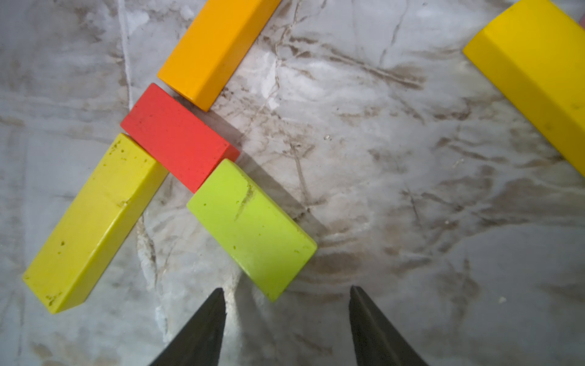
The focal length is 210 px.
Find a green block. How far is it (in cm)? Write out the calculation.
Pixel: (257, 233)
Opposite edges: (203, 183), (296, 274)
Span in the image = √((296 - 203)² + (274 - 183)²) = 130 px
Real span ≈ 5.9 cm
Depth = focal length · real span / span in the image = 210 · 5.9 / 130 = 9.5 cm
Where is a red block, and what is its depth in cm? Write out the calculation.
Pixel: (169, 132)
Opposite edges: (160, 162), (196, 117)
Span in the image = √((196 - 160)² + (162 - 117)²) = 58 px
Real span ≈ 2.9 cm
Depth = focal length · real span / span in the image = 210 · 2.9 / 58 = 10.5 cm
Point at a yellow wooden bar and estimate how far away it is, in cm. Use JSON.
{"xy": [64, 272], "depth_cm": 10.6}
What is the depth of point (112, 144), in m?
0.112
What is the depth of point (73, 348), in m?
0.114
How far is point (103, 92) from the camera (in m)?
0.137
